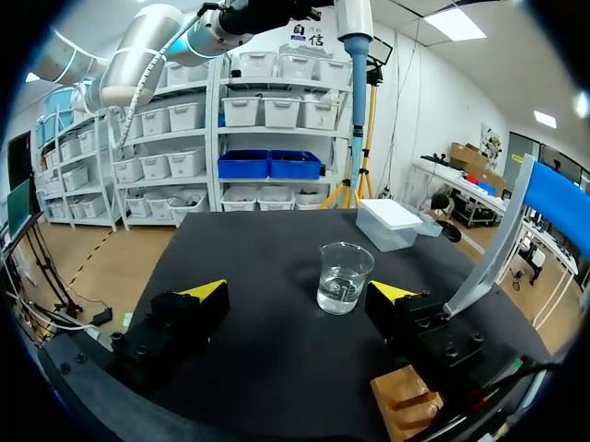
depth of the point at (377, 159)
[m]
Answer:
2.225 m, roughly.
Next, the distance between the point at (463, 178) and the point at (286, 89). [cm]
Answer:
My estimate is 201.8 cm.
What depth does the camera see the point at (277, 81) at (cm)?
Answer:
That's 124.8 cm.
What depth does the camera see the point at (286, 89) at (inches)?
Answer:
The camera is 62.6 in from the point at (286, 89).
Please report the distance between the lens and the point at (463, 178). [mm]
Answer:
I'd say 1468 mm.
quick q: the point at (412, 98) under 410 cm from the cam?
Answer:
yep
